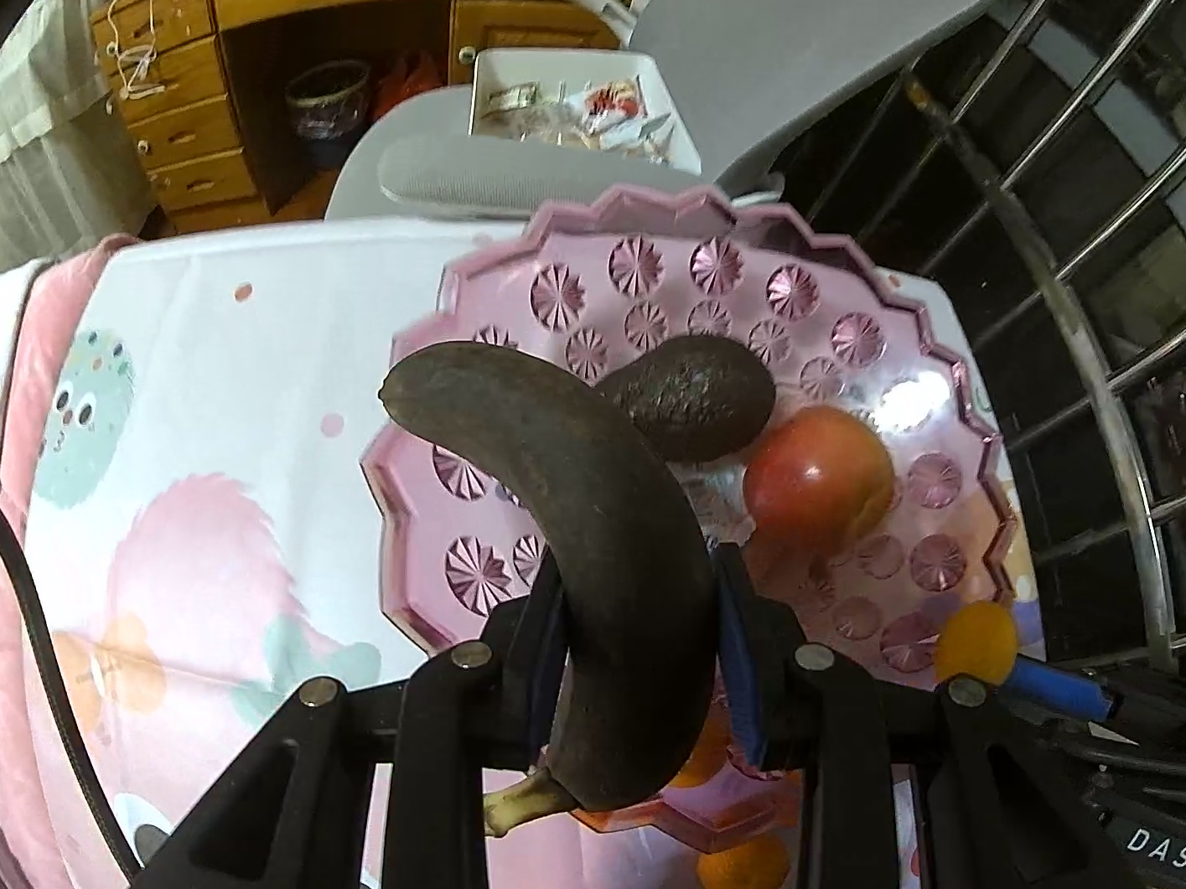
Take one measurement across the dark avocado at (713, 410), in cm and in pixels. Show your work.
Physical size: about 5.6 cm
Opposite edges: (654, 349), (746, 445)
Size in pixels = sqrt((746 - 654)^2 + (445 - 349)^2) = 133 px
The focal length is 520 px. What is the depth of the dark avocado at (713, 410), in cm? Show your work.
Depth = focal length * physical size / size in pixels = 520 * 5.6 / 133 = 21.9 cm
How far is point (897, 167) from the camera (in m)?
0.541
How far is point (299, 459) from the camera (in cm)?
20.5
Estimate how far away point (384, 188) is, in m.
0.248
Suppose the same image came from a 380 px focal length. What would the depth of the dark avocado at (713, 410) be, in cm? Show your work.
Depth = focal length * physical size / size in pixels = 380 * 5.6 / 133 = 16.0 cm
